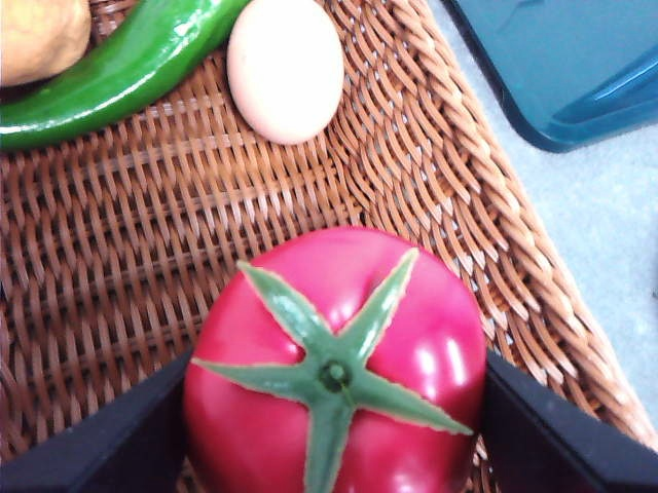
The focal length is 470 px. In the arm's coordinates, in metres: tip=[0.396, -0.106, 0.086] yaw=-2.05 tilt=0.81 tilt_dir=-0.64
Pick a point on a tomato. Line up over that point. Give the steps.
Tomato: at (339, 359)
Where the gripper would land: (340, 359)
Error right in the image ≈ -0.007 m
Error up in the image ≈ -0.009 m
Image right, in the arm's axes = (cos(yaw), sin(yaw)) = (cos(-2.05), sin(-2.05)) = (-0.461, -0.887)
Image up, in the arm's axes = (-sin(yaw), cos(yaw)) = (0.887, -0.461)
Move = error right × image right + error up × image up = -0.007 × (-0.461, -0.887) + (-0.009) × (0.887, -0.461) = (-0.005, 0.010) m
Goal = tip + move = (0.396, -0.106) + (-0.005, 0.010) = (0.391, -0.096) m
Distance to move = √((-0.005)² + 0.010²) = 0.011 m
Lined up to begin with (within 0.02 m)? 0.011 < 0.02, so yes
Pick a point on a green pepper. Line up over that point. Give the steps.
Green pepper: at (114, 72)
Where the gripper would land: (340, 359)
Error right in the image ≈ -0.078 m
Error up in the image ≈ 0.103 m
Image right, in the arm's axes = (cos(yaw), sin(yaw)) = (cos(-2.05), sin(-2.05)) = (-0.461, -0.887)
Image up, in the arm's axes = (-sin(yaw), cos(yaw)) = (0.887, -0.461)
Move = error right × image right + error up × image up = -0.078 × (-0.461, -0.887) + 0.103 × (0.887, -0.461) = (0.127, 0.022) m
Goal = tip + move = (0.396, -0.106) + (0.127, 0.022) = (0.523, -0.084) m
Distance to move = √(0.127² + 0.022²) = 0.129 m
Lined up to begin with (within 0.02 m)? 0.129 ≥ 0.02, so no
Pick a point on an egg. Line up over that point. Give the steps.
Egg: at (286, 67)
Where the gripper would land: (340, 359)
Error right in the image ≈ -0.018 m
Error up in the image ≈ 0.101 m
Image right, in the arm's axes = (cos(yaw), sin(yaw)) = (cos(-2.05), sin(-2.05)) = (-0.461, -0.887)
Image up, in the arm's axes = (-sin(yaw), cos(yaw)) = (0.887, -0.461)
Move = error right × image right + error up × image up = -0.018 × (-0.461, -0.887) + 0.101 × (0.887, -0.461) = (0.098, -0.031) m
Goal = tip + move = (0.396, -0.106) + (0.098, -0.031) = (0.494, -0.137) m
Distance to move = √(0.098² + (-0.031)²) = 0.103 m
Lined up to begin with (within 0.02 m)? 0.103 ≥ 0.02, so no
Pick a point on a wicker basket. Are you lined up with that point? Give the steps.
Wicker basket: at (124, 267)
Where the gripper would land: (340, 359)
Error right in the image ≈ -0.072 m
Error up in the image ≈ 0.040 m
Image right, in the arm's axes = (cos(yaw), sin(yaw)) = (cos(-2.05), sin(-2.05)) = (-0.461, -0.887)
Image up, in the arm's axes = (-sin(yaw), cos(yaw)) = (0.887, -0.461)
Move = error right × image right + error up × image up = -0.072 × (-0.461, -0.887) + 0.040 × (0.887, -0.461) = (0.069, 0.045) m
Goal = tip + move = (0.396, -0.106) + (0.069, 0.045) = (0.465, -0.061) m
Distance to move = √(0.069² + 0.045²) = 0.082 m
Lined up (within 0.02 m)? 0.082 ≥ 0.02, so no
